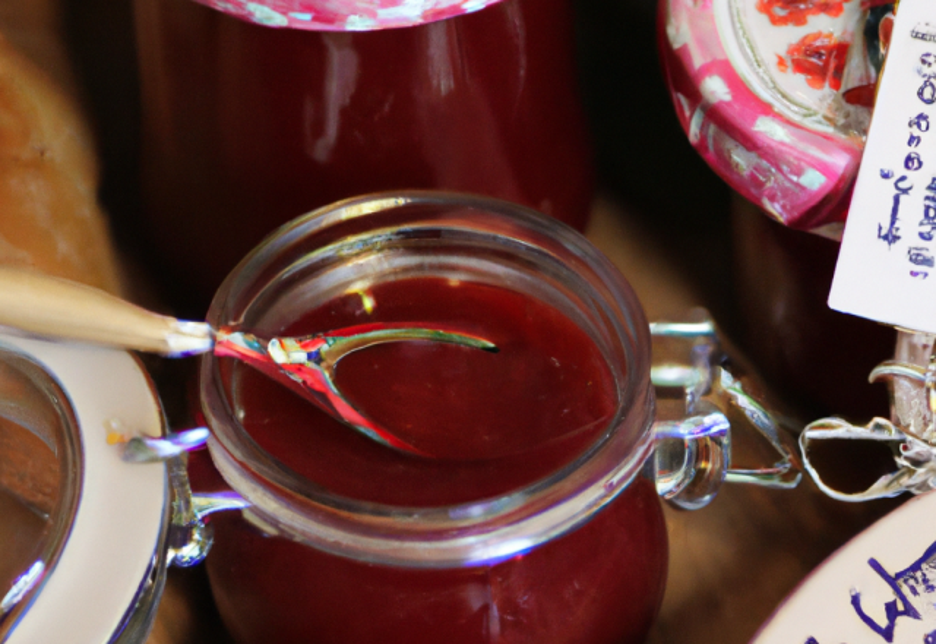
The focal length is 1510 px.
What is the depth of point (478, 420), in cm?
26.0
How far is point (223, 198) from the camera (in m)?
0.31
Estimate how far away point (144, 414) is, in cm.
25.2
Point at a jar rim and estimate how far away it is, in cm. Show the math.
Position in the image: (459, 520)
Edges: (214, 450), (648, 384)
Size in the image = √((648 - 214)² + (450 - 384)²) = 439 px
True size ≈ 7.1 cm
Depth = focal length × true size / size in the image = 1510 × 7.1 / 439 = 24.4 cm
